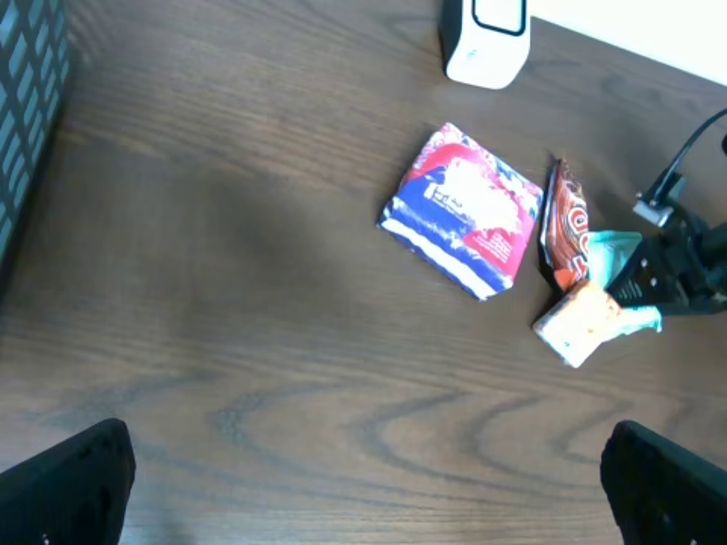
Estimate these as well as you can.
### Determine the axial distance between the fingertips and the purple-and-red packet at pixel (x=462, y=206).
About 0.360 m.

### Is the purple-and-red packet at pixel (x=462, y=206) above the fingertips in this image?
Yes.

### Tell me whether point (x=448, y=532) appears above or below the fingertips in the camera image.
Point (x=448, y=532) appears below the fingertips in the camera image.

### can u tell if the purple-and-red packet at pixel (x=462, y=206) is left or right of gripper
The purple-and-red packet at pixel (x=462, y=206)? right.

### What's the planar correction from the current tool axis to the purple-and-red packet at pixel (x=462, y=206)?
Go 0.088 m to the right and 0.071 m down.

